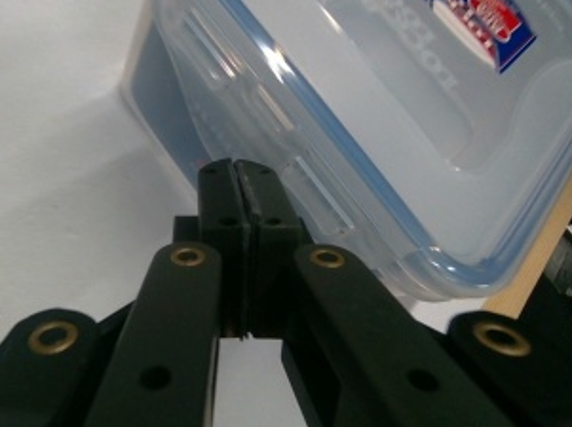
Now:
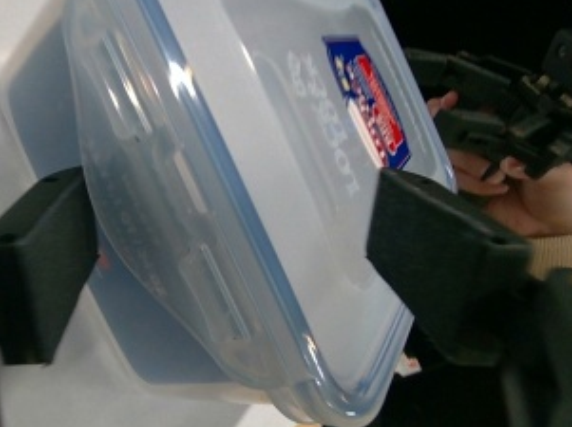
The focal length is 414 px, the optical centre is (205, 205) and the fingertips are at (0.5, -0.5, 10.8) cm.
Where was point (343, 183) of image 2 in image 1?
[435, 80]
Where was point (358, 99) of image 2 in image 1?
out of view
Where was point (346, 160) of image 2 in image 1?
[437, 59]
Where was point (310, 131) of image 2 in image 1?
[389, 41]
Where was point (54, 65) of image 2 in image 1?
[157, 55]
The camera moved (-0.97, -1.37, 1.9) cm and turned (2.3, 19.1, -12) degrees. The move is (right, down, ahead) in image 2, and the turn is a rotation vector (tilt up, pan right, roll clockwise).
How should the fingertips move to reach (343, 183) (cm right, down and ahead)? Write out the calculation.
Same point in image 1: (435, 80)
Lens distortion: small
With the camera's turn undone = (435, 80) rotated by (-2.3, -19.1, 12) degrees = (293, 142)
Parallax in x = 293 - 343 = -50 px
Pixels from centre = 293 - 205 = 88 px
Depth = (focal length · move right - pixels from centre · move ahead) / parallax = (414 · (-0.97) - 88 · 1.9) / (-50) = (-401.58 - 167.2) / (-50) = -568.78 / (-50) = 11.4 cm
Right of the camera = (x - centre x) · depth / focal length = (343 - 205) · 11.4 / 414 = 3.8 cm
Down from the camera = (y - centre y) · depth / focal length = (183 - 205) · 11.4 / 414 = -0.6 cm
Offset = (right, down, depth) - fingertips = (3.8, -0.6, 11.4) - (0.5, -0.5, 10.8) = (3.3, -0.1, 0.6) cm
Between the fingers? maybe
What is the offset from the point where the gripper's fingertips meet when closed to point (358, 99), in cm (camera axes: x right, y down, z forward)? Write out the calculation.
Same point in image 1: out of view, so can't triangulate
Estimated depth ≈ 13.6 cm
Right of the camera = (x - centre x) · depth / focal length = (358 - 205) · 13.6 / 414 = 5.0 cm
Down from the camera = (y - centre y) · depth / focal length = (99 - 205) · 13.6 / 414 = -3.5 cm
Offset = (right, down, depth) - fingertips = (5.0, -3.5, 13.6) - (0.5, -0.5, 10.8) = (4.5, -3.0, 2.8) cm
Between the fingers? no
